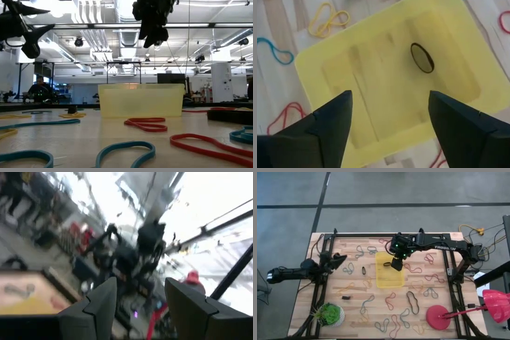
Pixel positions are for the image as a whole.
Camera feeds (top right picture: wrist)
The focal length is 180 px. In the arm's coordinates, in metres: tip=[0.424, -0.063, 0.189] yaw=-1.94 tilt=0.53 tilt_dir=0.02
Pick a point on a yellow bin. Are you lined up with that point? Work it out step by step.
Yellow bin: at (340, 65)
Where the gripper would land: (408, 95)
Offset right in the picture ≈ -0.120 m
Offset up in the picture ≈ 0.054 m
Picture right, in the arm's axes = (cos(yaw), sin(yaw)) = (cos(-1.94), sin(-1.94)) = (-0.361, -0.933)
Picture up, in the arm's axes = (-sin(yaw), cos(yaw)) = (0.933, -0.361)
Move = offset right × picture right + offset up × picture up = -0.120 × (-0.361, -0.933) + 0.054 × (0.933, -0.361) = (0.094, 0.092) m
Goal = tip + move = (0.424, -0.063) + (0.094, 0.092) = (0.518, 0.029) m
Distance to move = √(0.094² + 0.092²) = 0.132 m
Lined up (within 0.02 m)? 0.132 ≥ 0.02, so no
